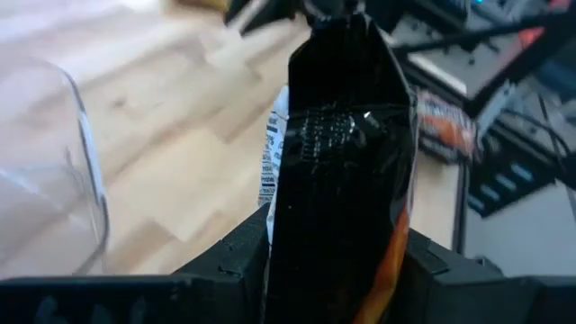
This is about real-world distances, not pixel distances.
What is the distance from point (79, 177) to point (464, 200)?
1.713ft

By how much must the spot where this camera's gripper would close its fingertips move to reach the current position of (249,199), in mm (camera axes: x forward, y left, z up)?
(219, 56, -20)

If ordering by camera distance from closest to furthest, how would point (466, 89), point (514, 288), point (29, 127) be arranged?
point (514, 288), point (29, 127), point (466, 89)

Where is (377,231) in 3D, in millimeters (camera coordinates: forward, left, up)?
(67, -20, -16)

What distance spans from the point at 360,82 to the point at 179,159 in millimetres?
289

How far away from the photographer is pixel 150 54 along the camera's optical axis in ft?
1.346

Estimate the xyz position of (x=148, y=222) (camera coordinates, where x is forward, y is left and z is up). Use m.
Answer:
(0.274, 0.134, -0.055)

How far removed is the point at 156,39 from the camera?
0.432 meters

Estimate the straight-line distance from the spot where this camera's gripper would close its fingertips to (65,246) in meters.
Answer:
0.240

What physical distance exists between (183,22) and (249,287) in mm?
523

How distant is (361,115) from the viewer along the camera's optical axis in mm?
72

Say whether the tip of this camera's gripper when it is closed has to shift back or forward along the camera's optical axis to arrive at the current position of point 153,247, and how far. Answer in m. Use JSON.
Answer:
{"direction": "forward", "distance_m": 0.153}

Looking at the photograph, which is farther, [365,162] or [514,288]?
[365,162]

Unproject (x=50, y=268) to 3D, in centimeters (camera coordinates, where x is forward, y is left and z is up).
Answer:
(22.6, 18.8, -8.2)

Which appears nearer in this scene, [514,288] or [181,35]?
[514,288]

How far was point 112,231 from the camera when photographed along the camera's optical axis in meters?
0.258

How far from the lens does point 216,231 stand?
11.50 inches

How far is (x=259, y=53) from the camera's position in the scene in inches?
20.01

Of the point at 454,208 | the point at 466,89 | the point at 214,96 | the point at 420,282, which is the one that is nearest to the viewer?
the point at 420,282

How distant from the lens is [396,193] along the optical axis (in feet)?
0.223

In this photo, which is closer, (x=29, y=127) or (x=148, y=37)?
(x=29, y=127)

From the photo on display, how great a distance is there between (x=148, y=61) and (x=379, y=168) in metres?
0.421

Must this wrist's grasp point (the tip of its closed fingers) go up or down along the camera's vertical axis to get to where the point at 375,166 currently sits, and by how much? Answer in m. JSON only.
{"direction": "up", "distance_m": 0.019}

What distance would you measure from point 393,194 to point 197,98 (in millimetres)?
370

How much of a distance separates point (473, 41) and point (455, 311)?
63.7 cm

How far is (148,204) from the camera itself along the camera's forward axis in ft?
0.932

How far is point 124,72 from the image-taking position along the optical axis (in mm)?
373
